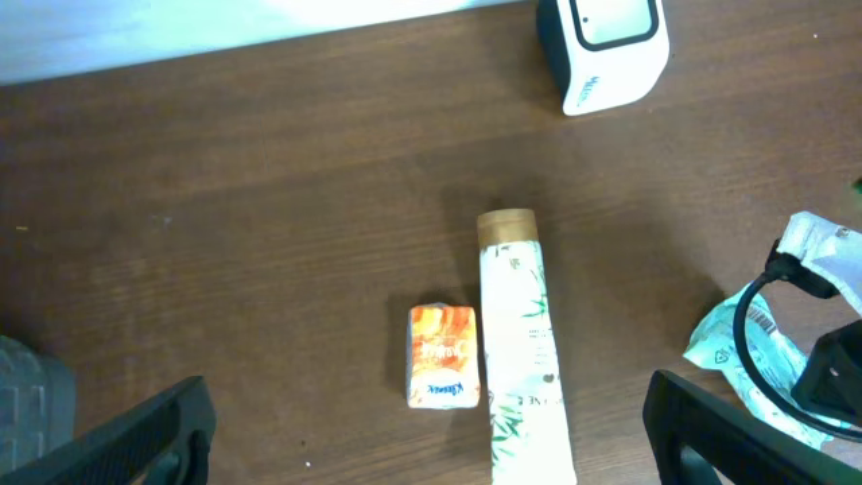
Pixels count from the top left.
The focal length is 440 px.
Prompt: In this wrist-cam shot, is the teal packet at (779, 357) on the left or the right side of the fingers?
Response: Right

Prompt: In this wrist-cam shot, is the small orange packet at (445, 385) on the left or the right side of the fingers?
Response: Right

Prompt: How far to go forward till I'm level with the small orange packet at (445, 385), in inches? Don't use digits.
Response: Seven inches

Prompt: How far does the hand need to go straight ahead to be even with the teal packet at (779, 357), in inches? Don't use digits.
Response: Seven inches

